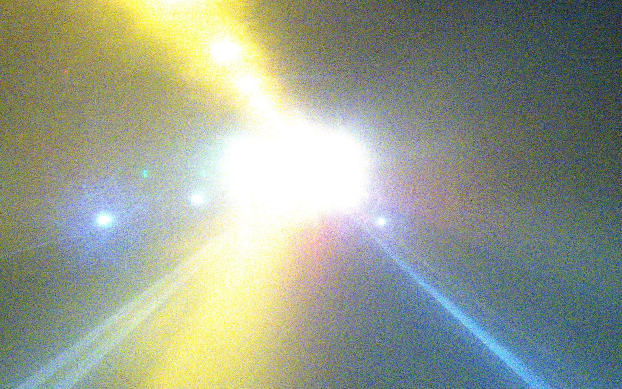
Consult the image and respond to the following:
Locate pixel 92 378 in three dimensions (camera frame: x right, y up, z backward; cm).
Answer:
(-160, -138, -821)

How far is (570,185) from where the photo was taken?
14.7 metres

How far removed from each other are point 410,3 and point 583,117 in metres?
10.0

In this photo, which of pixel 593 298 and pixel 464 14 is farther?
pixel 464 14

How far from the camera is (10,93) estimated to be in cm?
2543

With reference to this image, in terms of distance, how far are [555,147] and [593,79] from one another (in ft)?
7.91

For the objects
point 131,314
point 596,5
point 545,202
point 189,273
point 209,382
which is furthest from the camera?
point 189,273

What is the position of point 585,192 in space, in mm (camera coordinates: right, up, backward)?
(3397, -24, -13650)

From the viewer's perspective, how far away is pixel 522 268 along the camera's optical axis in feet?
51.5

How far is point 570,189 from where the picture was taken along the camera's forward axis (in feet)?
48.6

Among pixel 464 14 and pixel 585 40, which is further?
pixel 464 14

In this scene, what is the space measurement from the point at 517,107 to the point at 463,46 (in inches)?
174

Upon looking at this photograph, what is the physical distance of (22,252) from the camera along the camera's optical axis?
20771mm

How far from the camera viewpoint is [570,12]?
44.6 ft

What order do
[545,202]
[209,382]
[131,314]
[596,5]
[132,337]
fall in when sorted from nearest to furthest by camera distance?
[209,382] < [132,337] < [131,314] < [596,5] < [545,202]

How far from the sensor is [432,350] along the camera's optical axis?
381 inches

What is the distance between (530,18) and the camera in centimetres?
1609

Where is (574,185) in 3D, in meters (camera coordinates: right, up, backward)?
(3.47, 0.07, -14.52)

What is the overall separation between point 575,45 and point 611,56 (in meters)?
1.57

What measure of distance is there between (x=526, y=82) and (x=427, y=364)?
9446 mm

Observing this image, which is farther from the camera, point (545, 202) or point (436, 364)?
point (545, 202)

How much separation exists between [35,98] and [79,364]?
19.9 m

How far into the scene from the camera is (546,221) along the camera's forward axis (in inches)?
632
